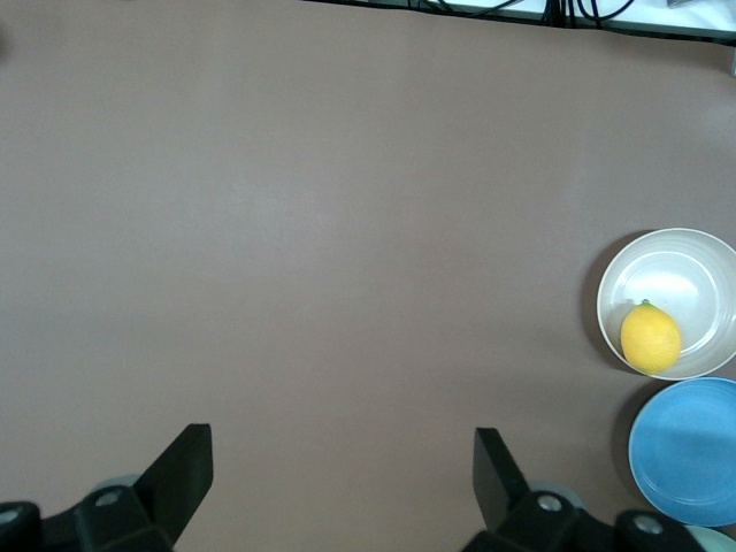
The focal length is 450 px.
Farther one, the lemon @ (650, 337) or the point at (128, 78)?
The point at (128, 78).
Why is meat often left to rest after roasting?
Resting helps the meat keep its juices when it is cut.
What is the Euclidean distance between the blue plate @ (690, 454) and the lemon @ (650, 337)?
0.192 m.
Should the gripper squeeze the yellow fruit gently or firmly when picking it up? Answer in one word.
Gently
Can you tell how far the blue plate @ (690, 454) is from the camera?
0.594 m.
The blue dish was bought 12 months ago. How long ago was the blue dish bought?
It was bought 12 months ago.
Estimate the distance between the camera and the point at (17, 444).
0.660 m.
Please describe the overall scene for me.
A mostly bare, greyish-beige surface is seen from above, with two dark gripper fingers at the bottom. On the right are a white bowl with a lemon in it, a blue dish and part of a pale green one. Some black cables run along the top edge.
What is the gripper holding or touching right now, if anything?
Nothing, it's empty
